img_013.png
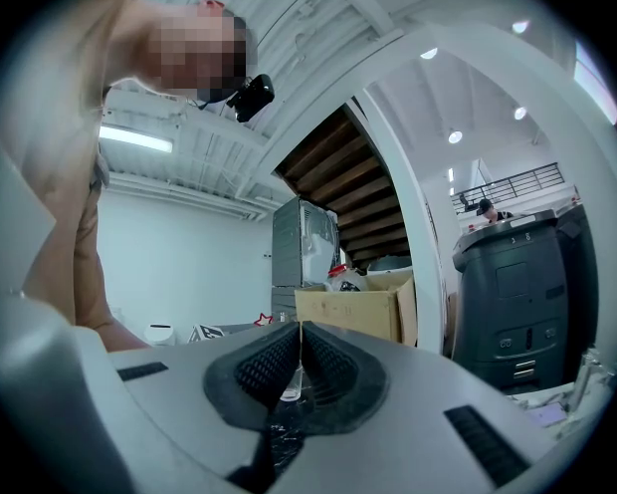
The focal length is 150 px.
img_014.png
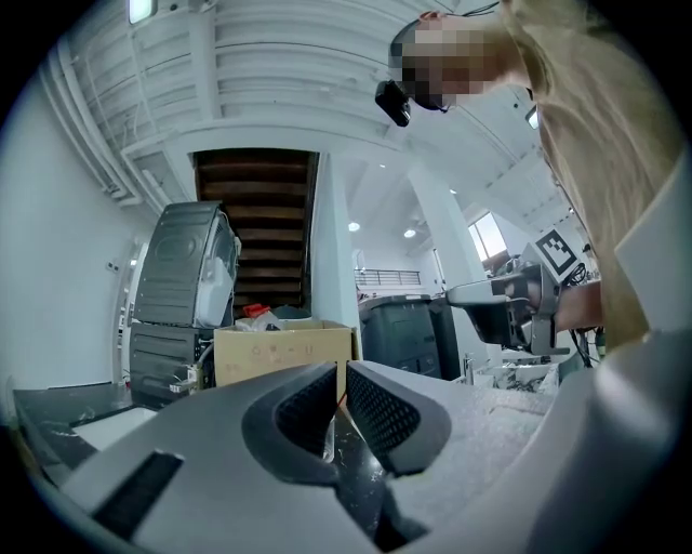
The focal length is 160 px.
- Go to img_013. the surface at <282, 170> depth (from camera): 213 centimetres.
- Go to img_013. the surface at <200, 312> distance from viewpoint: 222 centimetres.
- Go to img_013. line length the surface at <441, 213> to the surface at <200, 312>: 405 centimetres.
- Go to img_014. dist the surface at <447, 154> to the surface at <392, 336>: 220 centimetres.
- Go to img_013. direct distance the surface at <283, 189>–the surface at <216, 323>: 271 centimetres.
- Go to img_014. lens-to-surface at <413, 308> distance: 113 centimetres.
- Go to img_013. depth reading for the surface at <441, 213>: 156 centimetres.
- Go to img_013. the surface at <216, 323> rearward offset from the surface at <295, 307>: 112 centimetres.
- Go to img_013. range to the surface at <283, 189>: 238 centimetres.
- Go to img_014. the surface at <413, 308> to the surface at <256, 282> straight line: 223 centimetres.
